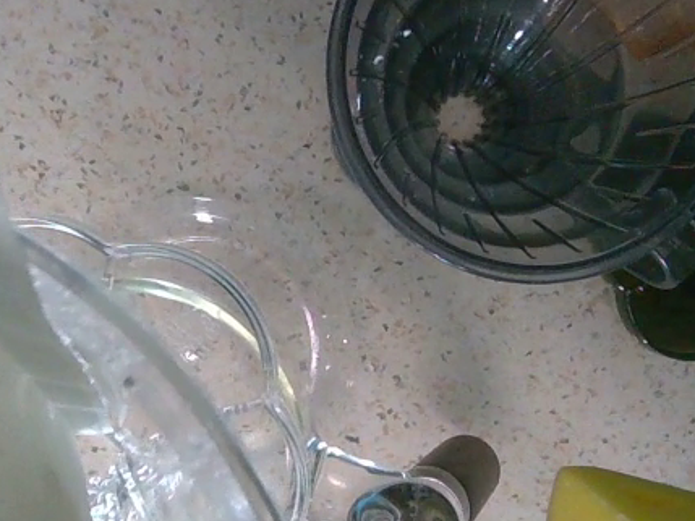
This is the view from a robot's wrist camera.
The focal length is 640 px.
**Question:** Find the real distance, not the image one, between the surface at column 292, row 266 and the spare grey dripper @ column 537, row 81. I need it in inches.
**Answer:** 4.2 in

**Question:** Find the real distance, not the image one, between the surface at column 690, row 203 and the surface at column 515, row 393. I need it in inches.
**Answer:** 4.3 in

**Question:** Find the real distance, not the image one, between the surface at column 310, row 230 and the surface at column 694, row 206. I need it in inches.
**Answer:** 4.9 in

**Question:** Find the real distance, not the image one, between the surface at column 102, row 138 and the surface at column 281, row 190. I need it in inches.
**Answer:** 2.7 in

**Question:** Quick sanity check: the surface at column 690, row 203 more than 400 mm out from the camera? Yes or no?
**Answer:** no

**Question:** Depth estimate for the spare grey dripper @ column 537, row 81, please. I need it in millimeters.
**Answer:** 214 mm

